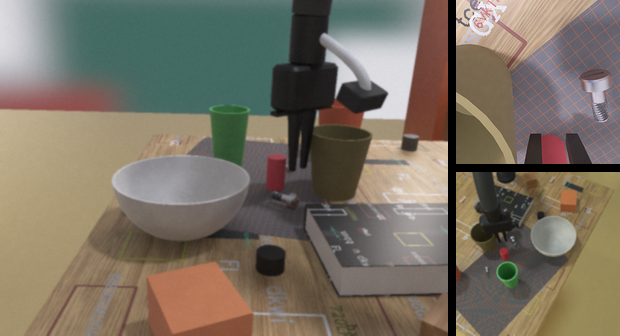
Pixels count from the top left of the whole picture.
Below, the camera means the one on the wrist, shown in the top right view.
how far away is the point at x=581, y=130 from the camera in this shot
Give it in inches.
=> 7
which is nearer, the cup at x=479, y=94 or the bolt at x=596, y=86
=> cup
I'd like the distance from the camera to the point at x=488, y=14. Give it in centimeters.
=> 14
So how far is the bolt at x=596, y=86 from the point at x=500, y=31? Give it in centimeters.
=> 8
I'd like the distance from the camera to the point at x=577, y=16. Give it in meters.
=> 0.15
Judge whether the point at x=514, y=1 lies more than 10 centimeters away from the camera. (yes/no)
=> yes
